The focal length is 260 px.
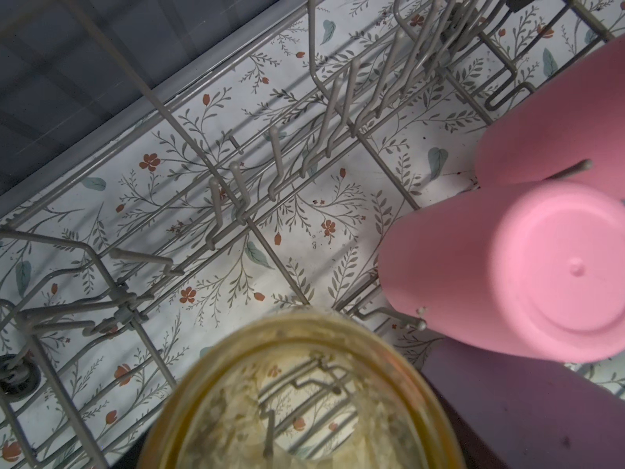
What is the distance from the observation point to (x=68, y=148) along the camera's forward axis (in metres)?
0.270

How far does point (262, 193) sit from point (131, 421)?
213mm

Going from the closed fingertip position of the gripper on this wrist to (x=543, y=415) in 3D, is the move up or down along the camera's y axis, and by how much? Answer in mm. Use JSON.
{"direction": "down", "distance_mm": 21}

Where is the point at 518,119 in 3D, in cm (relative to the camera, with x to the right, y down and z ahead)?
(12.6, -6.6, 16.4)

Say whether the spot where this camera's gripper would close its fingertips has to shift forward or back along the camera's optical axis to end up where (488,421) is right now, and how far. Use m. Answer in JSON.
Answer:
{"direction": "forward", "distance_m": 0.033}

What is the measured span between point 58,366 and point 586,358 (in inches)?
13.65

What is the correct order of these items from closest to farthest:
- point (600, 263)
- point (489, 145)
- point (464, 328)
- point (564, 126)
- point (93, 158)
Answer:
1. point (600, 263)
2. point (464, 328)
3. point (564, 126)
4. point (489, 145)
5. point (93, 158)

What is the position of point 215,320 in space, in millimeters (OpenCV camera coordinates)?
(-86, 71, 229)

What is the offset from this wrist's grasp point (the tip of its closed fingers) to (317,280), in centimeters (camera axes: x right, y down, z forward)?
(0.7, -1.3, 14.0)

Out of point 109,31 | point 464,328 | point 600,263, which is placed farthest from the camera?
point 109,31

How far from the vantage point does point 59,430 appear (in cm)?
21.4

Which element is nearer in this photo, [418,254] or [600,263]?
[600,263]

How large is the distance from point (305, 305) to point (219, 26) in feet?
0.938

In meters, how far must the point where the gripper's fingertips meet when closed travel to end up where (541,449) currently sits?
0.099

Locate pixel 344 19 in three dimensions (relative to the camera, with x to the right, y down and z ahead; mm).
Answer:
(33, -208, 273)

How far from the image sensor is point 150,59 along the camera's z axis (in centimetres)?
26.1

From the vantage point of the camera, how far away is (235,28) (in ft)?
0.953

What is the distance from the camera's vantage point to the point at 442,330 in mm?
130

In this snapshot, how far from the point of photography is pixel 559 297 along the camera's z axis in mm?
88

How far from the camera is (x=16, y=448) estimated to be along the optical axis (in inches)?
8.41

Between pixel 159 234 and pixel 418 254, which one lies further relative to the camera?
pixel 159 234

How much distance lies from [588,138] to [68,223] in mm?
380

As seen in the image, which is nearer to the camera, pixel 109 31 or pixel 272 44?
pixel 109 31

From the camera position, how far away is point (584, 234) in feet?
0.297

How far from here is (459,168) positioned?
0.249 meters

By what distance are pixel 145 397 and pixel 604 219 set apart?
304 millimetres

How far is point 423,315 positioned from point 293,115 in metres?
0.205
